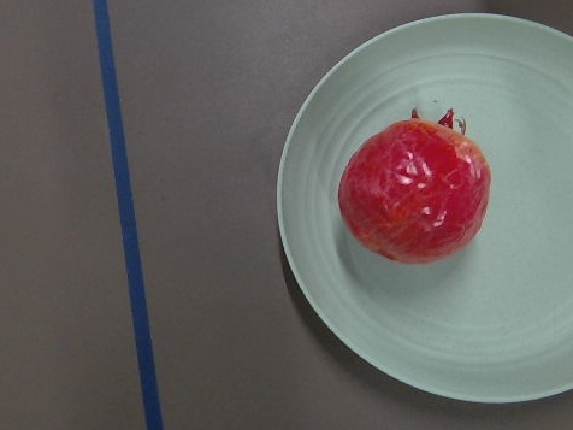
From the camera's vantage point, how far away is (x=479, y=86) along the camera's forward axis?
35.8cm

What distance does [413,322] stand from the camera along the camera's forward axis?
336 millimetres

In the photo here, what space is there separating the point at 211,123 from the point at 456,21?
0.547 feet

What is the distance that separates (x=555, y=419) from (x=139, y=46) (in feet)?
1.152

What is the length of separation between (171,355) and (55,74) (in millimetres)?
208

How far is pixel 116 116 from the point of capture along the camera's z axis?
36.9cm

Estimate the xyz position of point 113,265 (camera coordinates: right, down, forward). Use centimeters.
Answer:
(-11.1, 3.3, 35.3)

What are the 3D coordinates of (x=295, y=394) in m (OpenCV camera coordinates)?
(0.005, 0.109, 0.338)

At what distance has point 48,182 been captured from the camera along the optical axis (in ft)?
1.191

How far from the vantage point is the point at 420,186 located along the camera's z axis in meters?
0.280

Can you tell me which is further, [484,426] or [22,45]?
[22,45]

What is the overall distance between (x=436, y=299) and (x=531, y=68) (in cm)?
15.6

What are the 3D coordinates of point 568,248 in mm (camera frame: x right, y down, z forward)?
(167, 20, 340)

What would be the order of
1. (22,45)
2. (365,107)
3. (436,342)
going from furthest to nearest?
(22,45)
(365,107)
(436,342)

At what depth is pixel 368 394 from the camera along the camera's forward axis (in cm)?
33.7

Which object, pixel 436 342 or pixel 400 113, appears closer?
pixel 436 342

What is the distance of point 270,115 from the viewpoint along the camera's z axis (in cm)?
36.6

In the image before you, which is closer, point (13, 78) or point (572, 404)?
point (572, 404)

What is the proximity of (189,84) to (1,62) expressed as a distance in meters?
0.136

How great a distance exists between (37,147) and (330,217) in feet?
0.663

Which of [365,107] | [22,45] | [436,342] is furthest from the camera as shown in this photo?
[22,45]

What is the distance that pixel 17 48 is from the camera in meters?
0.379

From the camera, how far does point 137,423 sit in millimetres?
337
